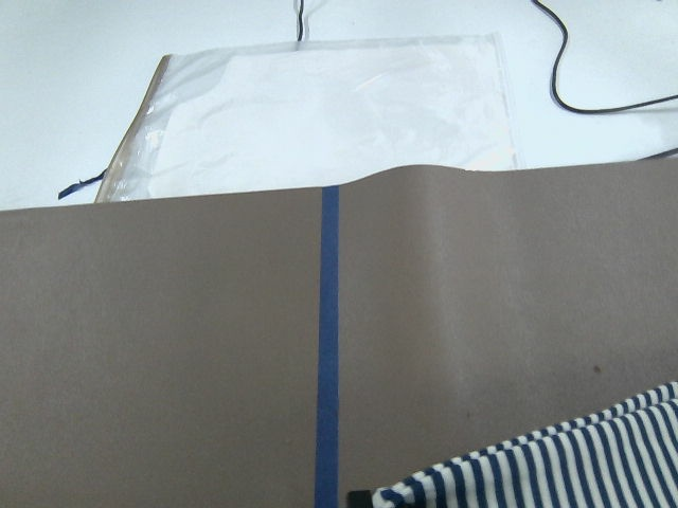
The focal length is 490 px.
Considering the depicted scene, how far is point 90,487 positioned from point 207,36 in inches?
20.09

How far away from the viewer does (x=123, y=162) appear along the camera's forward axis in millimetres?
480

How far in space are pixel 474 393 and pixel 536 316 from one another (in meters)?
0.05

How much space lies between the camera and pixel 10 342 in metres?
0.27

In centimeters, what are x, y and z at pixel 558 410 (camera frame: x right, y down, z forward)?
(9.5, 6.6, 21.3)

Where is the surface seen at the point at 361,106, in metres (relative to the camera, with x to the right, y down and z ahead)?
(0.022, -0.147, 0.480)

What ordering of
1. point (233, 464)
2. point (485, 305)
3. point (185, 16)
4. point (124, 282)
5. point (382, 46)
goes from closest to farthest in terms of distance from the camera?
1. point (233, 464)
2. point (485, 305)
3. point (124, 282)
4. point (382, 46)
5. point (185, 16)

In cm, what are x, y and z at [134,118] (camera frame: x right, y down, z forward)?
(-21.5, -14.6, 51.6)

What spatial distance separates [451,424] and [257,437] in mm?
87

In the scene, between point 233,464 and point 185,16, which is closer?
point 233,464

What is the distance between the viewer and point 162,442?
228 millimetres

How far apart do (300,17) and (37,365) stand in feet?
1.56

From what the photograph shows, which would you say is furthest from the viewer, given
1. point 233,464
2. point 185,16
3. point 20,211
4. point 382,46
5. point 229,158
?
point 185,16

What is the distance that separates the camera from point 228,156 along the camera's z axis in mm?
466

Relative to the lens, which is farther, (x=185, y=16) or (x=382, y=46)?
(x=185, y=16)

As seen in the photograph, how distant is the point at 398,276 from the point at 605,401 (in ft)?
0.36

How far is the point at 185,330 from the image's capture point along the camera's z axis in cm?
25.7

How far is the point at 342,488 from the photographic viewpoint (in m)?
0.21

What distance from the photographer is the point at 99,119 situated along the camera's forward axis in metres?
0.52

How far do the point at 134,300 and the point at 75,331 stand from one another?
1.34 inches

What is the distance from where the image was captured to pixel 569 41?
1.640 feet

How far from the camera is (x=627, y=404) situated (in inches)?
7.91
